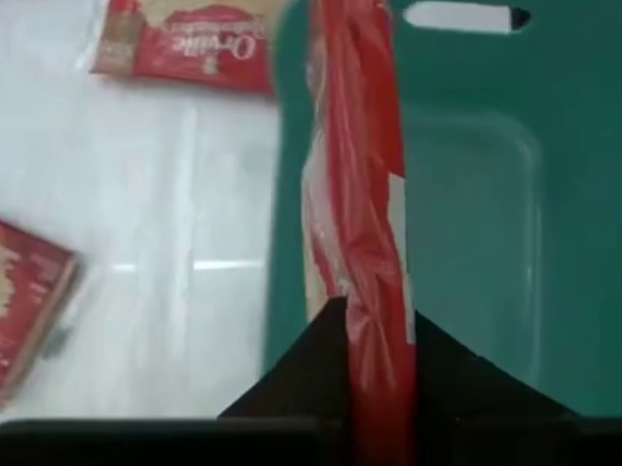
Question: Now determine: the spot at (477, 51) or the spot at (452, 97), which is farther from the camera?
A: the spot at (452, 97)
B: the spot at (477, 51)
Answer: A

Question: Camera distance of the spot at (210, 296)?
A: 32.2 inches
B: 7.5 inches
C: 19.8 inches
D: 12.2 inches
Answer: D

Question: In this picture, how far from the camera is the spot at (450, 311)?
A: 12.0 inches
B: 3.3 inches
C: 7.8 inches
D: 5.0 inches
Answer: A

Question: What's the distance from my viewpoint to the spot at (504, 82)?
A: 11.2 inches
B: 7.6 inches
Answer: A

Question: Check whether the distance from the camera to the spot at (477, 242) exceeds 6.1 inches.
A: Yes
B: No
Answer: A

